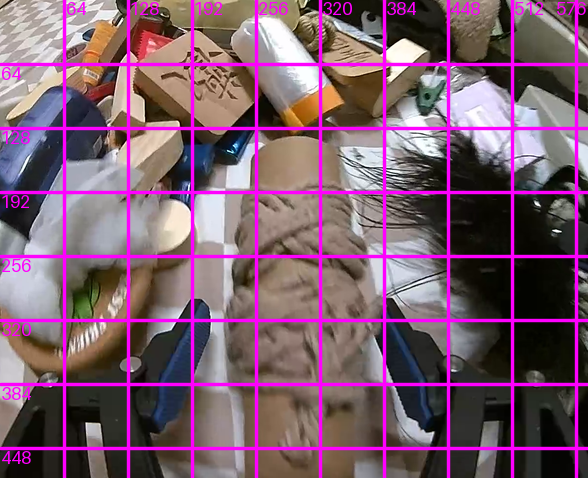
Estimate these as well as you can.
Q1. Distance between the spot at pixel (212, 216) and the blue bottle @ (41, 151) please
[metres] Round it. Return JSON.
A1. {"answer_m": 0.10}

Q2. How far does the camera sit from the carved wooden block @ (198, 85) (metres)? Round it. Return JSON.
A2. {"answer_m": 0.17}

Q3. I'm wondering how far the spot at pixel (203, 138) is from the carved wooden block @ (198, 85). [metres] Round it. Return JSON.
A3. {"answer_m": 0.04}

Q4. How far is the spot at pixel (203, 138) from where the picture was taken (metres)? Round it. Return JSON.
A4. {"answer_m": 0.17}

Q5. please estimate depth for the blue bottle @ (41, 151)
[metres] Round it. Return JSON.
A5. {"answer_m": 0.09}

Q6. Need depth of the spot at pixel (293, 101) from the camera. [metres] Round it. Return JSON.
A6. {"answer_m": 0.17}

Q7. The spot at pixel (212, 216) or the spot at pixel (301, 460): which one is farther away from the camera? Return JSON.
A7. {"answer": "spot at pixel (212, 216)"}

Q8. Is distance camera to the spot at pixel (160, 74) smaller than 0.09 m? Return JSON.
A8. {"answer": false}

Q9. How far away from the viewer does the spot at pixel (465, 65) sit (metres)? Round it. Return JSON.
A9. {"answer_m": 0.31}

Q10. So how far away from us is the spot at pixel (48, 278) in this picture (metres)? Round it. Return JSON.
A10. {"answer_m": 0.09}

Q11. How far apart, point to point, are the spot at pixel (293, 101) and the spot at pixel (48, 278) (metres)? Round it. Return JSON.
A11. {"answer_m": 0.16}

